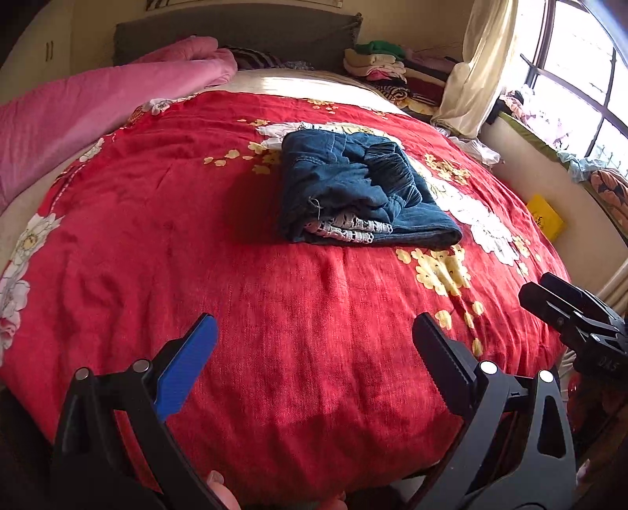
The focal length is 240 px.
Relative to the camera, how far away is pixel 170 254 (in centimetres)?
17.6

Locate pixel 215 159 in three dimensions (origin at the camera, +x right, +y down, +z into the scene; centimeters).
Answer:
(-12.7, -11.9, 28.3)

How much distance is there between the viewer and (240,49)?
3.926 feet

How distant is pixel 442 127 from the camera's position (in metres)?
1.388

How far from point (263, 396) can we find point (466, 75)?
82.74 inches

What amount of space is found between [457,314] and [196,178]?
310mm

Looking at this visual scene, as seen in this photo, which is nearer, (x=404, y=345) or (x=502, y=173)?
(x=404, y=345)

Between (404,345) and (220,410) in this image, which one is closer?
(220,410)

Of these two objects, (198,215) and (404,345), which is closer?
(404,345)

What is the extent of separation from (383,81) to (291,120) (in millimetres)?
1387

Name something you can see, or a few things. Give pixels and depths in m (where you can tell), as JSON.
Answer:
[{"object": "curtain", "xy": [479, 67]}, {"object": "pink quilt", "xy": [98, 102]}, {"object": "red flowered bedspread", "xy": [196, 255], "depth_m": 0.180}]

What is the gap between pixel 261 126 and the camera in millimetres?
383

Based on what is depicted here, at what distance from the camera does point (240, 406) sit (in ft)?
0.389

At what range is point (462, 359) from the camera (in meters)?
0.070

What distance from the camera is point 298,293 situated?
0.173 meters

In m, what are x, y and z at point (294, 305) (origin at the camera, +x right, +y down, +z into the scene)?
(-0.013, 0.038, 0.168)

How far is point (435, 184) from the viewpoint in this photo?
0.343m
